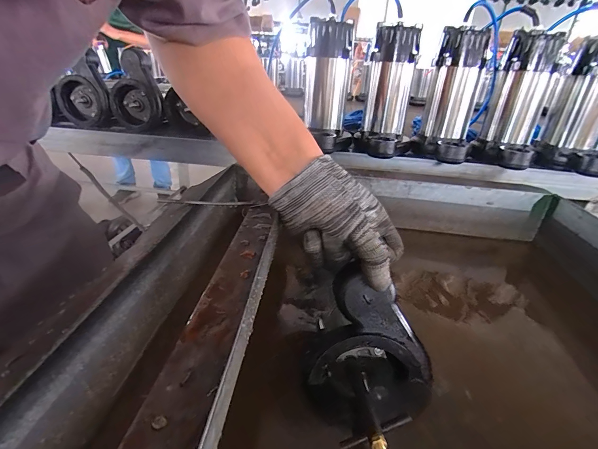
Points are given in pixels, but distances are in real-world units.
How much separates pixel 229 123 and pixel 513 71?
61.0 cm

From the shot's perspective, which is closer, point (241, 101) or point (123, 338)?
point (123, 338)

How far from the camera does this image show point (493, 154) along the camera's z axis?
649mm

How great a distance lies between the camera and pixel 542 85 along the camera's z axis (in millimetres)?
593

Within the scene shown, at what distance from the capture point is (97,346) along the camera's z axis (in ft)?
0.765

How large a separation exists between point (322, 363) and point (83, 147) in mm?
751

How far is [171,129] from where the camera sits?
0.721m

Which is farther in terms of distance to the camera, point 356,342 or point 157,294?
point 157,294

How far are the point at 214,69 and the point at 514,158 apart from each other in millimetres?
568

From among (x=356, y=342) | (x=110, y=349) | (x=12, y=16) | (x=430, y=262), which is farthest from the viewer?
(x=430, y=262)

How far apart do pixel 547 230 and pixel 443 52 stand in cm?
37.6

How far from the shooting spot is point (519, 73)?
23.89 inches

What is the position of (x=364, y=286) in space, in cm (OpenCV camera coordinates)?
(6.0, 5.6, 28.4)

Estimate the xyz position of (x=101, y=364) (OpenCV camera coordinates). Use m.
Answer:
(-0.153, 0.109, 0.242)

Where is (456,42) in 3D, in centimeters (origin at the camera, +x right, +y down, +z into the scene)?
(29.9, -34.5, 59.2)

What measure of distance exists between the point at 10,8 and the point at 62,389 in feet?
0.768

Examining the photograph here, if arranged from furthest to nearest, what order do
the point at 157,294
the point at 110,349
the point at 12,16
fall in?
the point at 157,294 → the point at 110,349 → the point at 12,16

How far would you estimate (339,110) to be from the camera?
0.654m

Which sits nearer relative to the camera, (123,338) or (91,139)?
(123,338)

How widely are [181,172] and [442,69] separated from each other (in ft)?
5.798

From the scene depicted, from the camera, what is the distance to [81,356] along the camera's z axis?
21.8 cm

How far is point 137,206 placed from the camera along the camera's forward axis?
2.251m

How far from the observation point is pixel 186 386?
179mm
